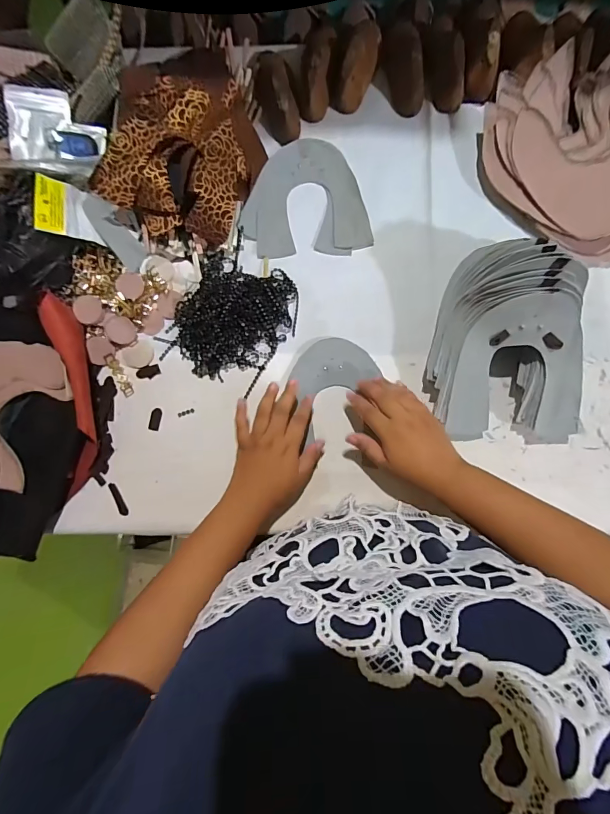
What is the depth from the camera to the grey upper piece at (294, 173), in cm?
51.7
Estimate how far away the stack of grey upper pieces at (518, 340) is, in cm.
42.3
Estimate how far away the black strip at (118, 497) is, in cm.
46.1
